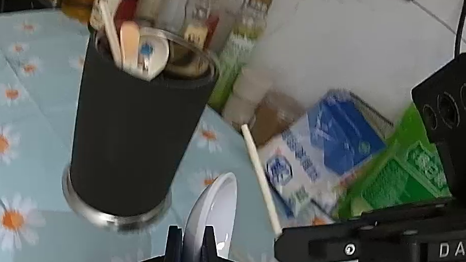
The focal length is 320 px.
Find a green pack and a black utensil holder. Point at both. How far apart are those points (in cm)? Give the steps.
Green pack: pixel (407, 172), depth ≈ 34.2 cm
Black utensil holder: pixel (136, 126), depth ≈ 22.3 cm
Gap in the image plane ≈ 32.4 cm
Depth gap = 34.2 - 22.3 = 11.9 cm
Distance = √(gap in the image plane² + depth gap²) = √(32.4² + 11.9²) = 34.5 cm
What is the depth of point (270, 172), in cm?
41.6
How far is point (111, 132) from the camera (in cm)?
22.9
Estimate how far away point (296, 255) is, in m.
0.155
